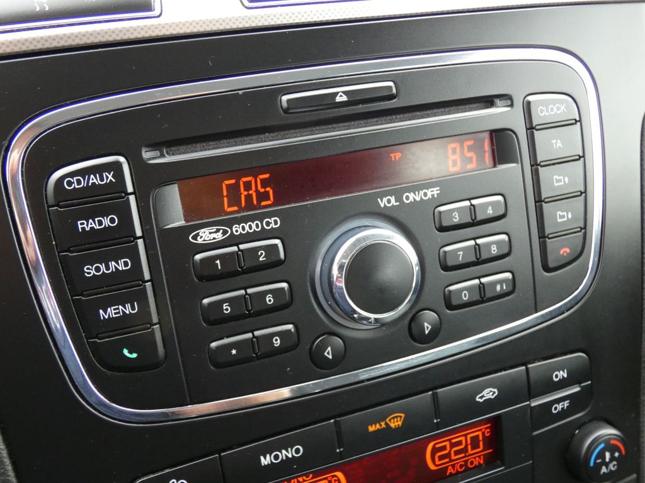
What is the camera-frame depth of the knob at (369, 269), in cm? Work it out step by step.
Edge pixels: (318, 275), (421, 275)
Actual span across the view ~ 3.7 cm
Span in pixels = 421 - 318 = 103 px
Focal length ~ 670 px
Distance from the camera = focal length * actual span / span in pixels = 670 * 3.7 / 103 = 24.1 cm
